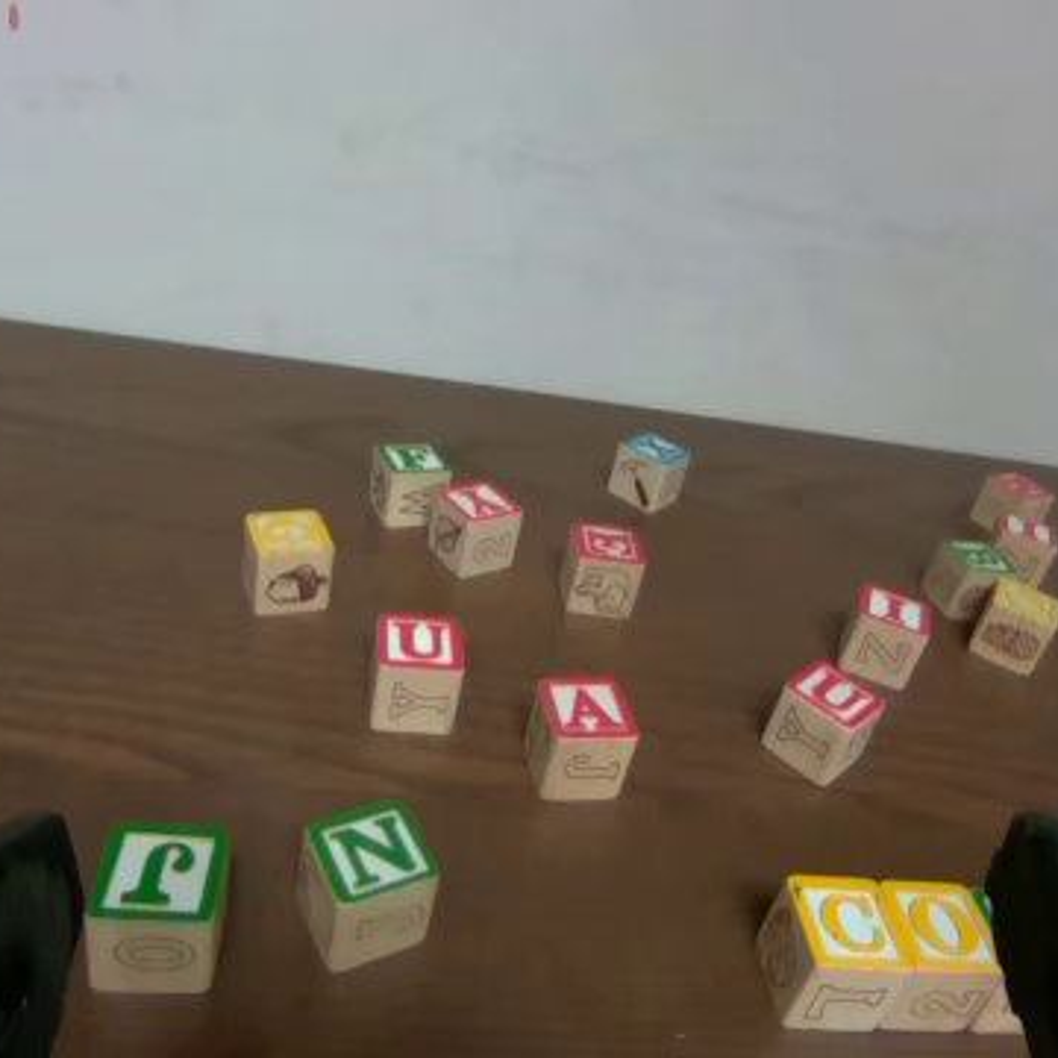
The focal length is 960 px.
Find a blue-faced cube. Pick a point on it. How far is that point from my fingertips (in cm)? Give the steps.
Where the fingertips would meet: at (516, 869), depth ≈ 9.5 cm
Blue-faced cube: at (653, 459), depth ≈ 50.7 cm
Ahead = object depth − fingertip depth = 50.7 − 9.5 = 41.2 cm
Right of the fingertips ≈ 6.9 cm
Down from the fingertips ≈ -7.2 cm
Distance = √(ahead² + right² + down²) = √(41.2² + 6.9² + (-7.2)²) = 42.4 cm
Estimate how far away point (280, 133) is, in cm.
53.6
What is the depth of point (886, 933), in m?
0.270
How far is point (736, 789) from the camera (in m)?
0.351
